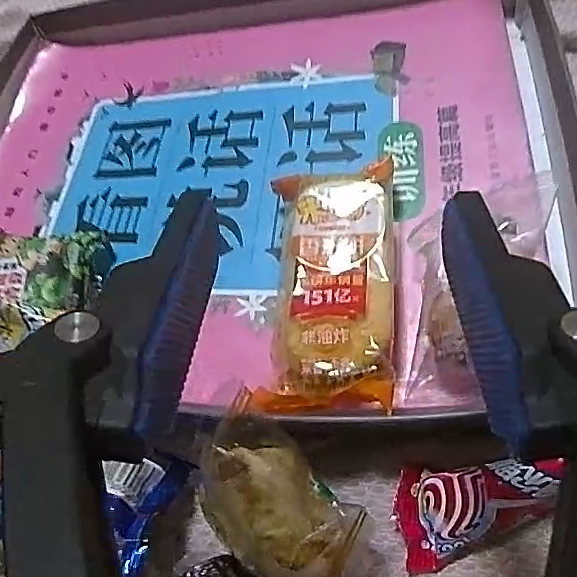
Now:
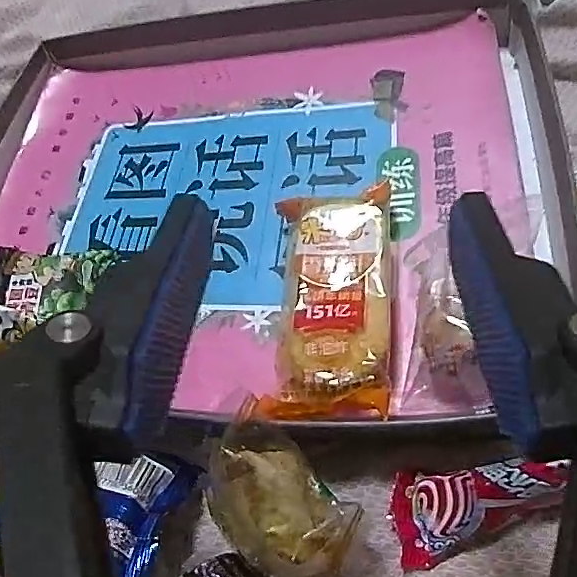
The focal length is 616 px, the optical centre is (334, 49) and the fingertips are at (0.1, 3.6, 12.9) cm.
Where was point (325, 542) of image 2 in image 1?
[325, 546]
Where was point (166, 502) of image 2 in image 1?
[156, 501]
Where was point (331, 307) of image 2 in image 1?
[330, 292]
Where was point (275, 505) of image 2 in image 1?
[271, 506]
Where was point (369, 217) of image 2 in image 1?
[371, 195]
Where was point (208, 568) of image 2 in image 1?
[201, 571]
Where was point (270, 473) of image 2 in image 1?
[265, 472]
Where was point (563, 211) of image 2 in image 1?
[576, 189]
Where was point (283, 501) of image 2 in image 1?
[279, 502]
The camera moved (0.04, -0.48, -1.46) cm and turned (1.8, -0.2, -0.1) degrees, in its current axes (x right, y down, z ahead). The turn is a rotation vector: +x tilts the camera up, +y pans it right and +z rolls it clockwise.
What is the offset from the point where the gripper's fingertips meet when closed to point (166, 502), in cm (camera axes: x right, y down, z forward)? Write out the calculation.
Match in image 1: (156, 501)
Lens distortion: too large to triangulate
Depth by eye: about 16.2 cm
Right of the camera: about -5.7 cm
Down from the camera: about 15.4 cm
From the fingertips = (right, down, depth) - fingertips = (-5.7, 15.4, 16.2) - (0.1, 3.6, 12.9) = (-5.8, 11.8, 3.3) cm
Would closing now pinch that exact spot? no
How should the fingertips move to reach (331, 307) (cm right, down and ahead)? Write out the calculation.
Match in image 1: (330, 292)
Lens distortion: too large to triangulate
Depth by eye: about 20.4 cm
Right of the camera: about -0.1 cm
Down from the camera: about 9.1 cm
From the fingertips = (right, down, depth) - fingertips = (-0.1, 9.1, 20.4) - (0.1, 3.6, 12.9) = (-0.2, 5.5, 7.5) cm
Would closing now pinch that exact spot? no
